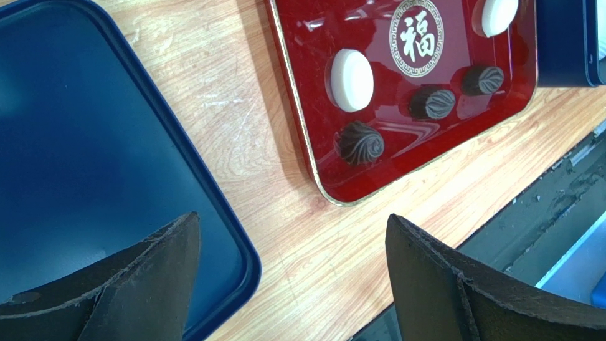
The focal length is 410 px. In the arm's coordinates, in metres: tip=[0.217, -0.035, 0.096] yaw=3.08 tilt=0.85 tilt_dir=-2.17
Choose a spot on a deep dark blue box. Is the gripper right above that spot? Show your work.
Deep dark blue box: pixel (570, 68)
Spot straight below the gripper: (214, 186)
Gap right in the image ≈ 0.297 m
Gap up in the image ≈ 0.078 m
Image right, in the arm's axes = (cos(yaw), sin(yaw)) = (cos(3.08), sin(3.08)) = (-0.998, 0.062)
Image up, in the arm's axes = (-sin(yaw), cos(yaw)) = (-0.062, -0.998)
Move = gap right · image right + gap up · image up = 0.297 · (-0.998, 0.062) + 0.078 · (-0.062, -0.998) = (-0.301, -0.059) m
New position = tip + move = (0.217, -0.035) + (-0.301, -0.059) = (-0.084, -0.094) m
Distance to move = √((-0.301)² + (-0.059)²) = 0.307 m
Lined up (within 0.02 m)? 0.307 ≥ 0.02, so no
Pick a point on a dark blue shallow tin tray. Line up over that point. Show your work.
Dark blue shallow tin tray: pixel (47, 163)
Spot straight below the gripper: (214, 186)
Gap right in the image ≈ -0.078 m
Gap up in the image ≈ 0.017 m
Image right, in the arm's axes = (cos(yaw), sin(yaw)) = (cos(3.08), sin(3.08)) = (-0.998, 0.062)
Image up, in the arm's axes = (-sin(yaw), cos(yaw)) = (-0.062, -0.998)
Move = gap right · image right + gap up · image up = -0.078 · (-0.998, 0.062) + 0.017 · (-0.062, -0.998) = (0.077, -0.022) m
New position = tip + move = (0.217, -0.035) + (0.077, -0.022) = (0.294, -0.057) m
Distance to move = √(0.077² + (-0.022)²) = 0.080 m
Lined up to begin with (within 0.02 m)? 0.080 ≥ 0.02, so no
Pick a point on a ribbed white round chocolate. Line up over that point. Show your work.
Ribbed white round chocolate: pixel (351, 71)
Spot straight below the gripper: (214, 186)
Gap right in the image ≈ 0.088 m
Gap up in the image ≈ 0.066 m
Image right, in the arm's axes = (cos(yaw), sin(yaw)) = (cos(3.08), sin(3.08)) = (-0.998, 0.062)
Image up, in the arm's axes = (-sin(yaw), cos(yaw)) = (-0.062, -0.998)
Move = gap right · image right + gap up · image up = 0.088 · (-0.998, 0.062) + 0.066 · (-0.062, -0.998) = (-0.092, -0.060) m
New position = tip + move = (0.217, -0.035) + (-0.092, -0.060) = (0.125, -0.095) m
Distance to move = √((-0.092)² + (-0.060)²) = 0.110 m
Lined up to begin with (within 0.02 m)? 0.110 ≥ 0.02, so no
